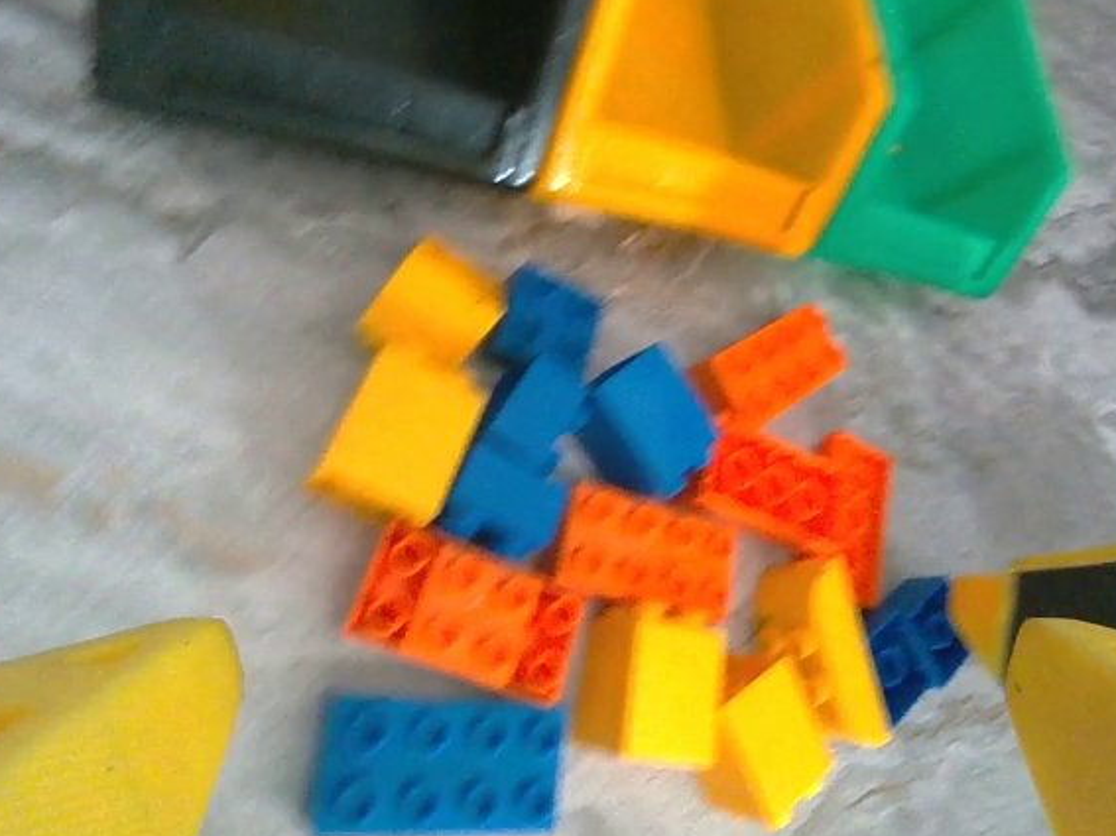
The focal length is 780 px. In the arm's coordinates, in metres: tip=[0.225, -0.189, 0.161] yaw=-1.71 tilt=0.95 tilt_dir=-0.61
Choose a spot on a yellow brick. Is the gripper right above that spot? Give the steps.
Yellow brick: pixel (652, 677)
Where the gripper would land: (340, 664)
Error right in the picture ≈ 0.081 m
Error up in the picture ≈ -0.003 m
Picture right, in the arm's axes = (cos(yaw), sin(yaw)) = (cos(-1.71), sin(-1.71)) = (-0.139, -0.990)
Picture up, in the arm's axes = (-sin(yaw), cos(yaw)) = (0.990, -0.139)
Move = error right · picture right + error up · picture up = 0.081 · (-0.139, -0.990) + (-0.003) · (0.990, -0.139) = (-0.014, -0.080) m
Target = tip + move = (0.225, -0.189) + (-0.014, -0.080) = (0.211, -0.269) m
Length of the move = √((-0.014)² + (-0.080)²) = 0.081 m
Lined up (within 0.02 m)? 0.081 ≥ 0.02, so no
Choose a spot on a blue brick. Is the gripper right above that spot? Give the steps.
Blue brick: pixel (408, 766)
Where the gripper would land: (340, 664)
Error right in the picture ≈ 0.015 m
Error up in the picture ≈ -0.024 m
Picture right, in the arm's axes = (cos(yaw), sin(yaw)) = (cos(-1.71), sin(-1.71)) = (-0.139, -0.990)
Picture up, in the arm's axes = (-sin(yaw), cos(yaw)) = (0.990, -0.139)
Move = error right · picture right + error up · picture up = 0.015 · (-0.139, -0.990) + (-0.024) · (0.990, -0.139) = (-0.026, -0.012) m
Target = tip + move = (0.225, -0.189) + (-0.026, -0.012) = (0.199, -0.201) m
Length of the move = √((-0.026)² + (-0.012)²) = 0.029 m
Lined up (within 0.02 m)? 0.029 ≥ 0.02, so no
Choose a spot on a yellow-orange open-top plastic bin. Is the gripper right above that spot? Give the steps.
Yellow-orange open-top plastic bin: pixel (727, 105)
Where the gripper would land: (340, 664)
Error right in the picture ≈ 0.136 m
Error up in the picture ≈ 0.233 m
Picture right, in the arm's axes = (cos(yaw), sin(yaw)) = (cos(-1.71), sin(-1.71)) = (-0.139, -0.990)
Picture up, in the arm's axes = (-sin(yaw), cos(yaw)) = (0.990, -0.139)
Move = error right · picture right + error up · picture up = 0.136 · (-0.139, -0.990) + 0.233 · (0.990, -0.139) = (0.212, -0.167) m
Target = tip + move = (0.225, -0.189) + (0.212, -0.167) = (0.437, -0.356) m
Length of the move = √(0.212² + (-0.167)²) = 0.270 m
Lined up (within 0.02 m)? 0.270 ≥ 0.02, so no
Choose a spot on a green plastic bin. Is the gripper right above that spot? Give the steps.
Green plastic bin: pixel (963, 174)
Where the gripper would land: (340, 664)
Error right in the picture ≈ 0.259 m
Error up in the picture ≈ 0.225 m
Picture right, in the arm's axes = (cos(yaw), sin(yaw)) = (cos(-1.71), sin(-1.71)) = (-0.139, -0.990)
Picture up, in the arm's axes = (-sin(yaw), cos(yaw)) = (0.990, -0.139)
Move = error right · picture right + error up · picture up = 0.259 · (-0.139, -0.990) + 0.225 · (0.990, -0.139) = (0.187, -0.288) m
Target = tip + move = (0.225, -0.189) + (0.187, -0.288) = (0.412, -0.477) m
Length of the move = √(0.187² + (-0.288)²) = 0.343 m
Lined up (within 0.02 m)? 0.343 ≥ 0.02, so no
